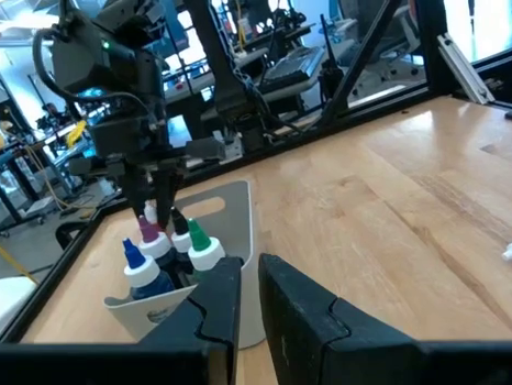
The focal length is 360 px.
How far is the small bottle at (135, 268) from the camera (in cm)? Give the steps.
Physical size ≈ 2.6 cm
Edges: (124, 272), (155, 262)
Size in the image = sqrt((155 - 124)^2 + (272 - 262)^2) = 33 px
Distance = focal length * physical size / size in the image = 360 * 2.6 / 33 = 28.4 cm
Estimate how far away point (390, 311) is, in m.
0.284
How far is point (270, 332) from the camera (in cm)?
9.2
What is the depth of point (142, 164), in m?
0.399
